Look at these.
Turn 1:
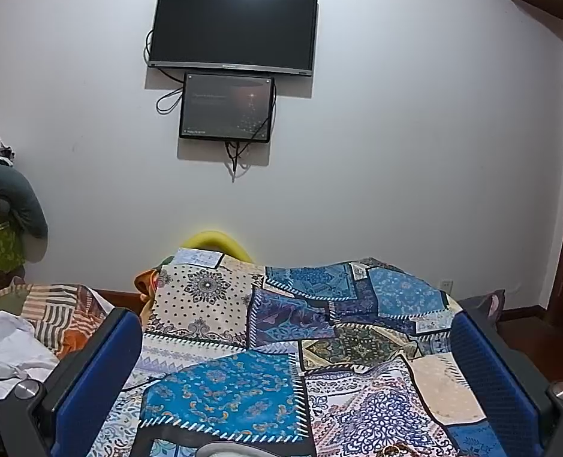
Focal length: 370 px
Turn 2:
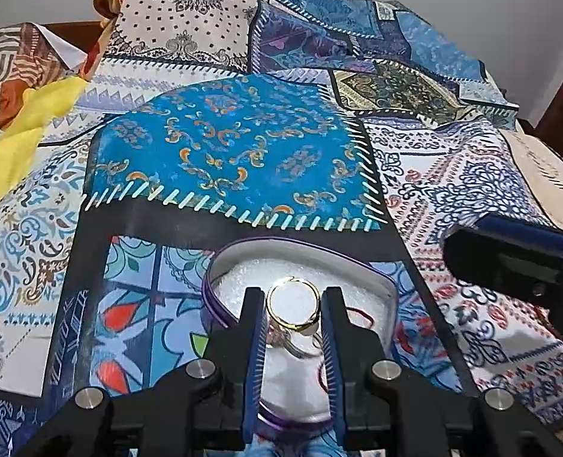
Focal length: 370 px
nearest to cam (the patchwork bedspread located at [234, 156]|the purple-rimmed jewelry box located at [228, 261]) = the purple-rimmed jewelry box
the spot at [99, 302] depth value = 0.18 m
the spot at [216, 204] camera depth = 0.24 m
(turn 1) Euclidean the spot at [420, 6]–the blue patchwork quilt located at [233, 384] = 1.89 m
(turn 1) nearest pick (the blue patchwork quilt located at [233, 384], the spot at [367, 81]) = the blue patchwork quilt located at [233, 384]
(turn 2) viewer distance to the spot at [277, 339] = 0.17 m
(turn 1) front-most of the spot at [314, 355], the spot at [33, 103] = the spot at [314, 355]
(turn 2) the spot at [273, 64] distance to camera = 0.55 m
